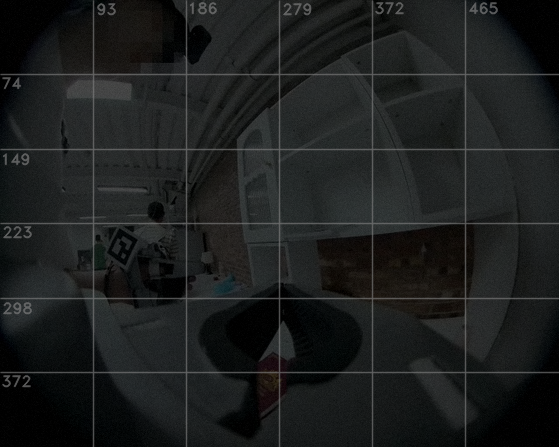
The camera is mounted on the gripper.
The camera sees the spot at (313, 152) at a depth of 18 inches.
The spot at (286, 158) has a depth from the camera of 19 inches.
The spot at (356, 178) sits 21 inches from the camera.
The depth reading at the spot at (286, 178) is 22 inches.
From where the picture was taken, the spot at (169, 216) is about 97 inches away.
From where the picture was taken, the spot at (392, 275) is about 19 inches away.
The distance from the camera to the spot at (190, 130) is 62 inches.
